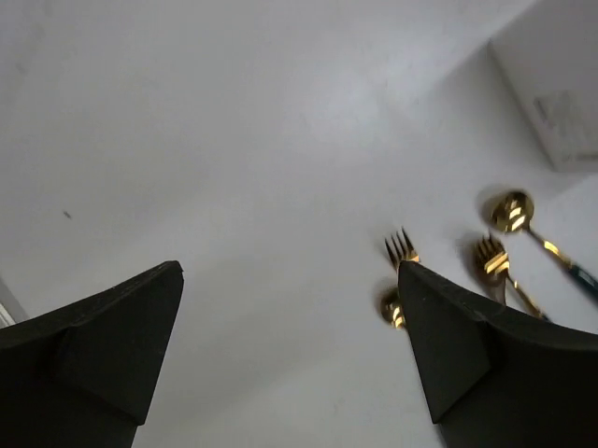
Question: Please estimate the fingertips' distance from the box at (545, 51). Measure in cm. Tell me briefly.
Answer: The box at (545, 51) lies roughly 25.4cm from the fingertips.

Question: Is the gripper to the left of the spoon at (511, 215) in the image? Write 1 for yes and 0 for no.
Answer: 1

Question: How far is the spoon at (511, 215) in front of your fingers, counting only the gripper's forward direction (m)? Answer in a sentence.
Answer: For the fingertips to be even with the spoon at (511, 215), the arm must advance 0.138m.

